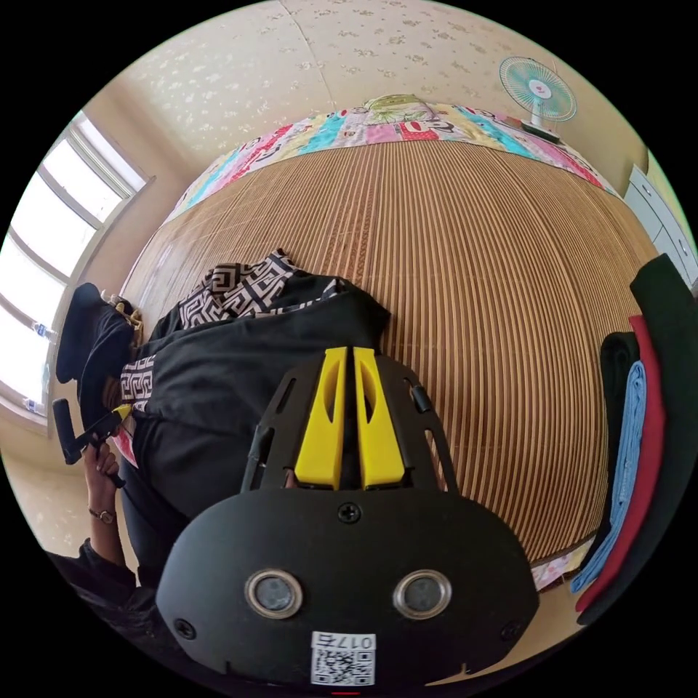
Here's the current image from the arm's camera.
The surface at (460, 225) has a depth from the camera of 0.25 meters.
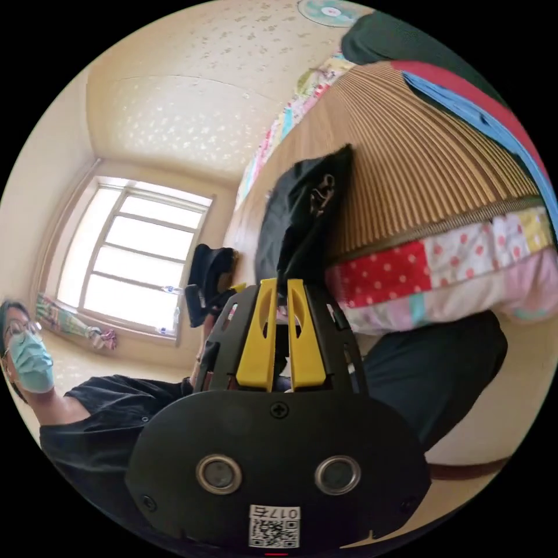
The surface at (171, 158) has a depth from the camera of 1.54 meters.
